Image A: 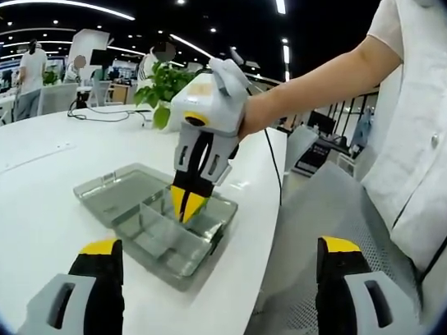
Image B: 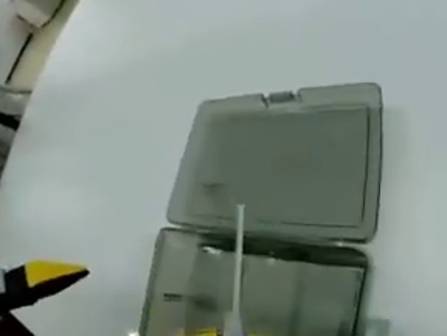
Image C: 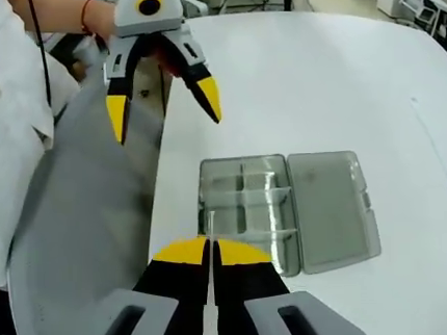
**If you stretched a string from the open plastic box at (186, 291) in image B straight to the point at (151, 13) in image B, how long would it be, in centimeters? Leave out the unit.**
45.2

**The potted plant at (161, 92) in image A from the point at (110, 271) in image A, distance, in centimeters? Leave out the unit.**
69.2

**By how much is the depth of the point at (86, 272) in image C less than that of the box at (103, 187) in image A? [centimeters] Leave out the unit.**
4.0

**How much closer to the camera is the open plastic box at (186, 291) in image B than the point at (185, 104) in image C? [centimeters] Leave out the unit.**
15.0

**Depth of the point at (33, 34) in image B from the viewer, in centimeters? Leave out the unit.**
421.6

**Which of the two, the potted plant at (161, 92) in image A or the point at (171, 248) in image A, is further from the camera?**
potted plant at (161, 92) in image A

